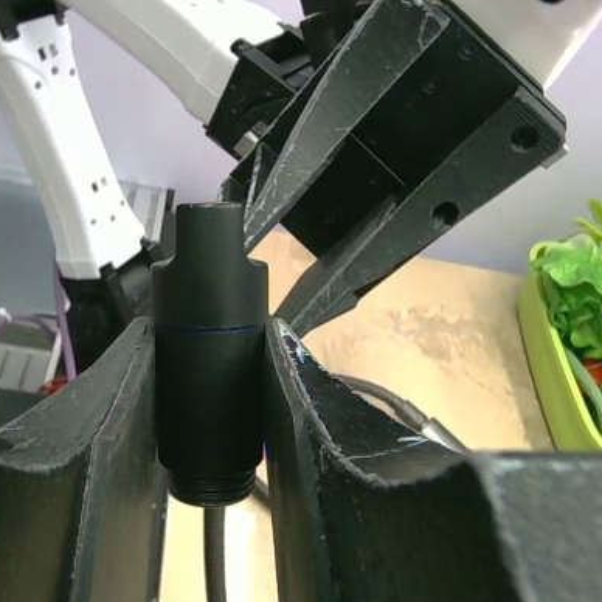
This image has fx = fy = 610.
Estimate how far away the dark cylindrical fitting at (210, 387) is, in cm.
12.6
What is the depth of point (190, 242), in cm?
12.2
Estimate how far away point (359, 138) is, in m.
0.218
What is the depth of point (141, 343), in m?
0.123
